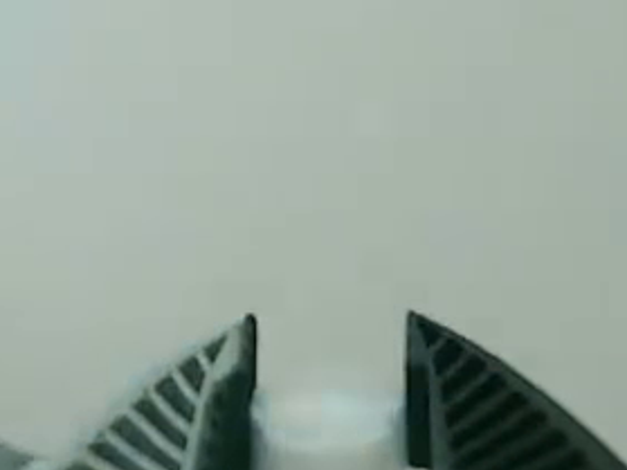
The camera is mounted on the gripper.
Question: Work out how far pixel 192,169 is from the camera's viewpoint.
Answer: 57.2 centimetres

Question: what is distance of pixel 486,190 to the camera
Answer: 55.4 centimetres

Question: Estimate the camera's range to pixel 475,118.
Answer: 54.6 centimetres

Question: How far is pixel 419,75 from where the picture was taken?
Answer: 54.5 centimetres

Question: Would pixel 452,95 be more than 100 centimetres from the camera in this shot?
Answer: nope

Question: distance from pixel 192,169 to pixel 1,133?
Answer: 10.9 centimetres

